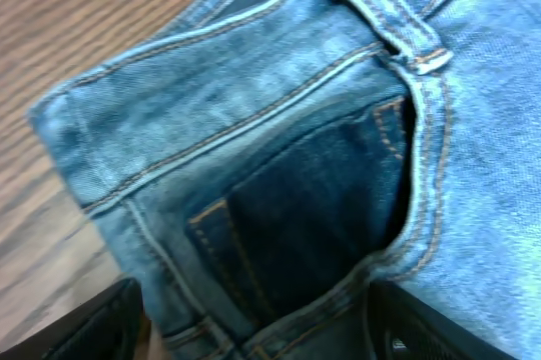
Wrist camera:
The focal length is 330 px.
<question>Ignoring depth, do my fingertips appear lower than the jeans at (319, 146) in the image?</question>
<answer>yes</answer>
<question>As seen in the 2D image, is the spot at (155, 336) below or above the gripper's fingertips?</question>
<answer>below</answer>
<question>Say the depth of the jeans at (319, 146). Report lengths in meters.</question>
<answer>0.102 meters</answer>
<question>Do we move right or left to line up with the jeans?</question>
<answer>right</answer>
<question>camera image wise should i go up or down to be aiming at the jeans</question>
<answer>up</answer>
